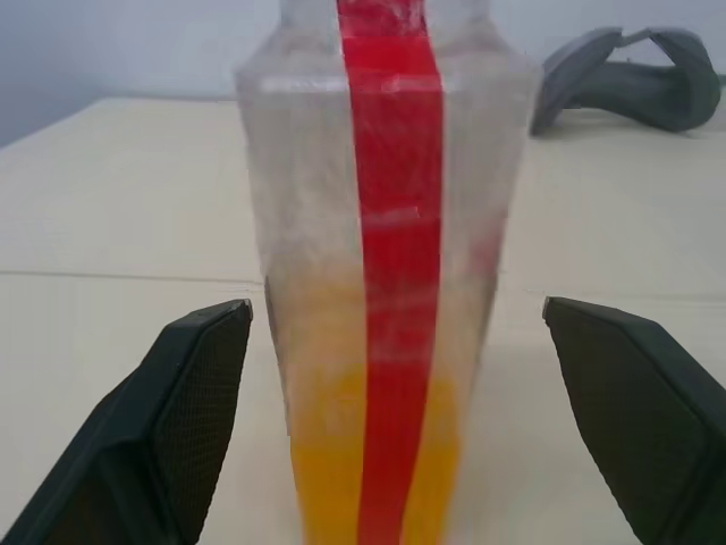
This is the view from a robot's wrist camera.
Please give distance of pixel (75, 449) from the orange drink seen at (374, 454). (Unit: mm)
49
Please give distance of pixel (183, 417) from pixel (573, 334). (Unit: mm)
74
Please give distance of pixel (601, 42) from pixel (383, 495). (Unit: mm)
448
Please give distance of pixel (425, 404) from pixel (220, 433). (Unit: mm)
38
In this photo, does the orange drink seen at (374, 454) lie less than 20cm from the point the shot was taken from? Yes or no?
Yes.
